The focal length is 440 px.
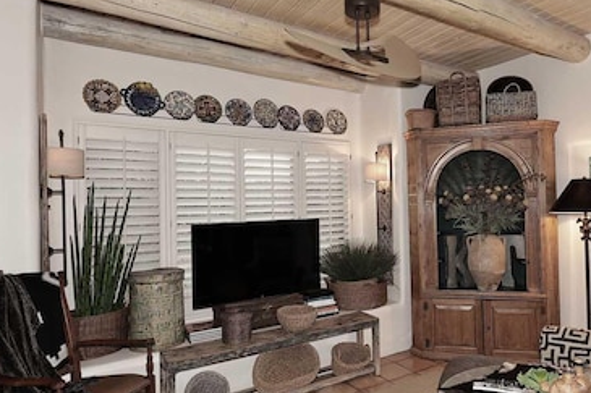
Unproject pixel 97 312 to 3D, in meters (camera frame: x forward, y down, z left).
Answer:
(3.35, 0.81, 1.33)

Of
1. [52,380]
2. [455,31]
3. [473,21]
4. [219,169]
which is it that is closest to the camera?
[52,380]

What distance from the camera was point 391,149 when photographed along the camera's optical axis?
457cm

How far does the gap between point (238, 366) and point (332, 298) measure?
124 cm

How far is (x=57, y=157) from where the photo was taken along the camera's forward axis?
315 centimetres

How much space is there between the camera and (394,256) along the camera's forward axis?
14.4 ft

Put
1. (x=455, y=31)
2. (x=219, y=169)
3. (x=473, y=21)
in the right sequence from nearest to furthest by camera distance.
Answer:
(x=473, y=21) → (x=455, y=31) → (x=219, y=169)

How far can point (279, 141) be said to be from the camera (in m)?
4.61

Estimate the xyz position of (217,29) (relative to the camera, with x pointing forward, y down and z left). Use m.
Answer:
(3.35, -1.20, 0.53)

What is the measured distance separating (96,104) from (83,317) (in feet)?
5.50

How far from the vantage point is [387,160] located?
4.57m

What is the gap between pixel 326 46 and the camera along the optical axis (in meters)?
2.18

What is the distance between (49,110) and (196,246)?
150 cm

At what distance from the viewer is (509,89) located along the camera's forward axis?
13.6 feet

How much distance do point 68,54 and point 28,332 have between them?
2225 mm

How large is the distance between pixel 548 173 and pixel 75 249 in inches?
156

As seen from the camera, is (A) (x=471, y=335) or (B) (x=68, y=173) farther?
(A) (x=471, y=335)

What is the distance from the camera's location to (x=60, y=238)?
3743mm

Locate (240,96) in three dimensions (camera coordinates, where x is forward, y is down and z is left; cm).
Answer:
(444, -97, 49)

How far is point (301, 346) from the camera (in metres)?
3.89

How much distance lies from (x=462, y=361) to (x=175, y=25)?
3.01m

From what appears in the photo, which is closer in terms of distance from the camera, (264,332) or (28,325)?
(28,325)

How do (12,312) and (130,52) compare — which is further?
(130,52)
